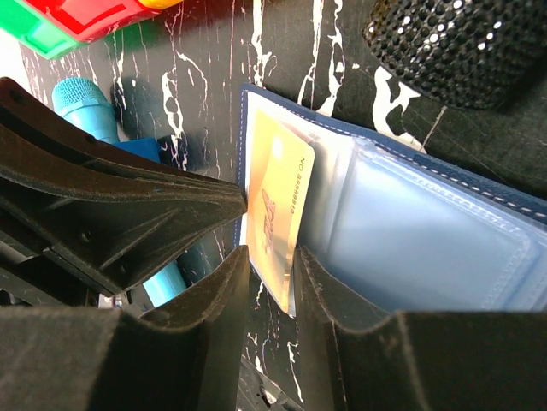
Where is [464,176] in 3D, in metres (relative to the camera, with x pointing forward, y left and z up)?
(0.098, -0.056, 0.009)

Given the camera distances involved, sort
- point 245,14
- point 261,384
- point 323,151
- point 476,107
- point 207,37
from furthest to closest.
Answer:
point 261,384, point 207,37, point 245,14, point 323,151, point 476,107

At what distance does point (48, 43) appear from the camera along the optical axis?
0.965ft

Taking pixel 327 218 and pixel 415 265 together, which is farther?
pixel 327 218

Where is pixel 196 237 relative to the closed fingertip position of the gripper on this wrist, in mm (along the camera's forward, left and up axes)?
(35, 41, 4)

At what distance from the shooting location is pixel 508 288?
0.084m

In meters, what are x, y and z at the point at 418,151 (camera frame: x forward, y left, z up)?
(0.112, -0.048, 0.019)

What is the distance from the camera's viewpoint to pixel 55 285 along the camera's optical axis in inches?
6.02

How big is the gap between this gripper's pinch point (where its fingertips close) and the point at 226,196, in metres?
0.044

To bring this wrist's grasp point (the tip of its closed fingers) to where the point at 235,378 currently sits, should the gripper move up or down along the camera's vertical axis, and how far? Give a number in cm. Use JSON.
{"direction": "down", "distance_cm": 3.1}

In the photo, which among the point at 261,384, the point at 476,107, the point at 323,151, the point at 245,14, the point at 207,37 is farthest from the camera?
the point at 261,384

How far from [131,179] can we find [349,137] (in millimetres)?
99

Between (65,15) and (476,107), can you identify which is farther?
(65,15)

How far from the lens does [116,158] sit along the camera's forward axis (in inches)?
6.12

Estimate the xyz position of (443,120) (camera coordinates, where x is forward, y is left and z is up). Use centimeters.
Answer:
(10.5, -5.4, 2.8)

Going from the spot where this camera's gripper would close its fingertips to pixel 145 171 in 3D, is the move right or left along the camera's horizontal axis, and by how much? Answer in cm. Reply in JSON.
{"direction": "left", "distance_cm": 5.9}

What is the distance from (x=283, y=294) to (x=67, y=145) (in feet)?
0.382

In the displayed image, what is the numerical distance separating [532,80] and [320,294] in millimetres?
79

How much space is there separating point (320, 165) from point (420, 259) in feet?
0.154

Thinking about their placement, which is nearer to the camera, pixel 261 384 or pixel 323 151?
pixel 323 151

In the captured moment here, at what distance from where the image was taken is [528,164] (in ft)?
0.302

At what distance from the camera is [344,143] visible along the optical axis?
11.6 cm

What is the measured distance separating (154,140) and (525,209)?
0.785ft

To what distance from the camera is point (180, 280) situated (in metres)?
0.291

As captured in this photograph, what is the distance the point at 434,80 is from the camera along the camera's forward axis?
0.072m

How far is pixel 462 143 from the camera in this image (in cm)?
10.3

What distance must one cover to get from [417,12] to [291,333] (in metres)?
0.175
